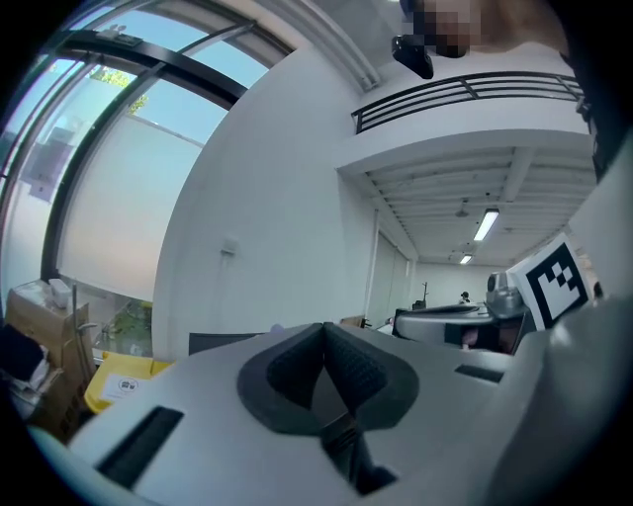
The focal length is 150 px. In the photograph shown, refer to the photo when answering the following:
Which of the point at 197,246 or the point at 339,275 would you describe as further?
the point at 339,275

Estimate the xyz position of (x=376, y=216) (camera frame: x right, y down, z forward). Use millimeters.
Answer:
(934, -558, 2315)

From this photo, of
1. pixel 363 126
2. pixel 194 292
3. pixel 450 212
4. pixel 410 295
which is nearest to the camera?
pixel 194 292

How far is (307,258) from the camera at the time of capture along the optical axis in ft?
4.182

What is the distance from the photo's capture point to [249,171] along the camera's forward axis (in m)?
0.882

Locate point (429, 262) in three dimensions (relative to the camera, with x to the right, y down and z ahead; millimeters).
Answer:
(3855, 402, 4498)

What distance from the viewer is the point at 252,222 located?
3.036ft

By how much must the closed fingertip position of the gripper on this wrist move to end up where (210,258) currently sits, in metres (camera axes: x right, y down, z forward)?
(-0.632, -0.010, 0.631)

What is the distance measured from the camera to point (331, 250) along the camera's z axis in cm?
151.4

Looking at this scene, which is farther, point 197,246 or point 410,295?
point 410,295

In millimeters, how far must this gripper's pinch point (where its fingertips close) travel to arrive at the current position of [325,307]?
1443

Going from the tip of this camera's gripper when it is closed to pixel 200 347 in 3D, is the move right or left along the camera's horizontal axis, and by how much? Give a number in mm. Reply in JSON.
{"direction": "left", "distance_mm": 411}

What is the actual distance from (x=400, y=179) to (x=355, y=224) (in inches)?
36.41

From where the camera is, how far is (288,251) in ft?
3.728

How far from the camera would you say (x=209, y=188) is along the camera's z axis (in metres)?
0.710

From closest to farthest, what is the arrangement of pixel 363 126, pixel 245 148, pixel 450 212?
pixel 245 148, pixel 363 126, pixel 450 212

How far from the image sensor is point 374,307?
9.041 feet

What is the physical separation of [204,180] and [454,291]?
20.295 feet

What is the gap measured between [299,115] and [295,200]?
897 millimetres

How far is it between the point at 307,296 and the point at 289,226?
0.625m

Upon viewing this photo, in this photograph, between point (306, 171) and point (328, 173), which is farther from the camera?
point (328, 173)

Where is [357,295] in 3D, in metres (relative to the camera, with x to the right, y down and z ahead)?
(0.516, 0.596, 1.926)

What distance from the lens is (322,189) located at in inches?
55.43

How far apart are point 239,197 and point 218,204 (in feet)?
0.479

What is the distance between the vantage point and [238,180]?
0.834 m

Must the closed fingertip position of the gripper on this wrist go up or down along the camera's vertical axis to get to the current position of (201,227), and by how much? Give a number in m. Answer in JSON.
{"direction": "up", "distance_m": 0.183}

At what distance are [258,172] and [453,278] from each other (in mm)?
5867
